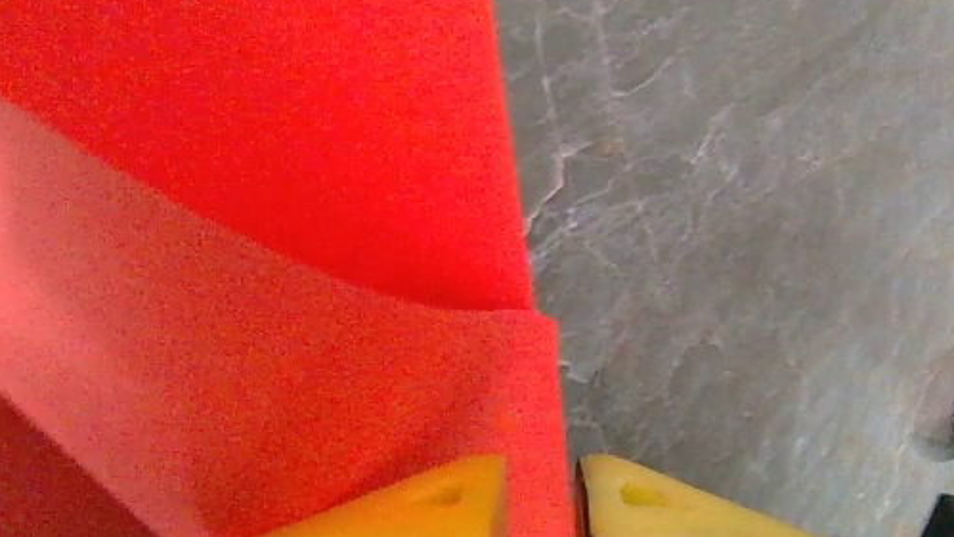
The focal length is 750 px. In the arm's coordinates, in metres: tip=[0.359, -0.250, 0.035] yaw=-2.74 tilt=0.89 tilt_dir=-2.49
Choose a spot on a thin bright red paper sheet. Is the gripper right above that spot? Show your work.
Thin bright red paper sheet: at (260, 314)
Where the gripper would land: (458, 453)
Error right in the image: about -0.024 m
Error up in the image: about 0.028 m
Image right, in the arm's axes = (cos(yaw), sin(yaw)) = (cos(-2.74), sin(-2.74)) = (-0.920, -0.391)
Image up, in the arm's axes = (-sin(yaw), cos(yaw)) = (0.391, -0.920)
Move = error right * image right + error up * image up = -0.024 * (-0.920, -0.391) + 0.028 * (0.391, -0.920) = (0.033, -0.016) m
New position = tip + move = (0.359, -0.250) + (0.033, -0.016) = (0.392, -0.266) m
Distance to move = sqrt(0.033^2 + (-0.016)^2) = 0.037 m
Lined up (within 0.02 m)? 0.037 >= 0.02, so no
